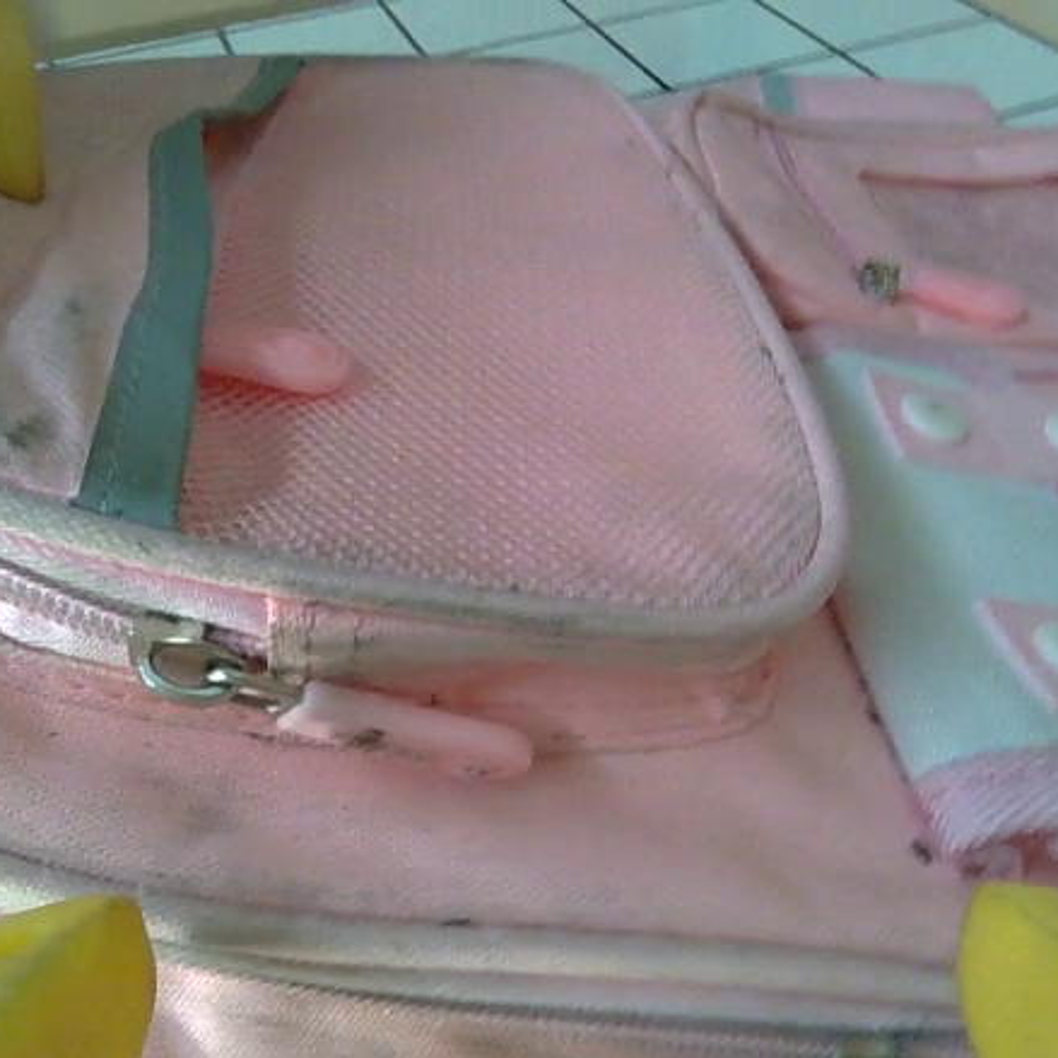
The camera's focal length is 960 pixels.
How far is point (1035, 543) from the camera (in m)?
0.167
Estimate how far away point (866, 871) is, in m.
0.119
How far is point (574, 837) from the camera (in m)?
0.121
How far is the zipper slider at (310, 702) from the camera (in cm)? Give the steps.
Actual size ≈ 5.0 cm
Edges: (129, 642), (520, 773)
Size in pixels = √((520 − 129)² + (773 − 642)²) = 412 px
Depth = focal length × actual size / size in pixels = 960 × 5.0 / 412 = 11.7 cm
